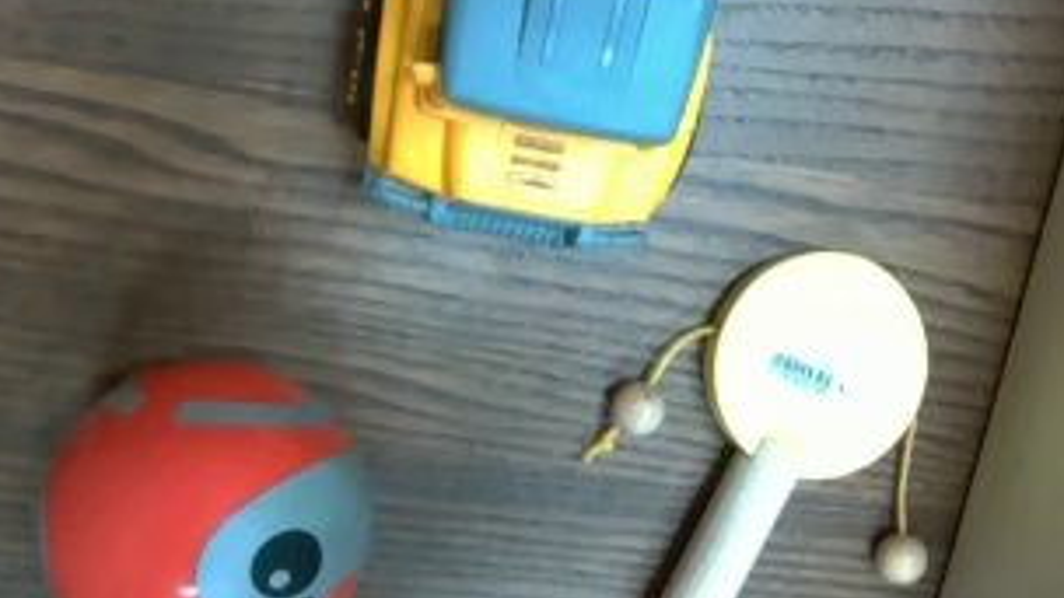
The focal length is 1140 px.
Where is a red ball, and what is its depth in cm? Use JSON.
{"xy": [204, 498], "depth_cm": 18.5}
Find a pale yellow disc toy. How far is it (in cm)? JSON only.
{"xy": [817, 361], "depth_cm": 24.8}
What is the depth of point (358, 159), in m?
0.230
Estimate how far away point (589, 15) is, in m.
0.166
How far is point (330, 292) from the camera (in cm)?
23.5
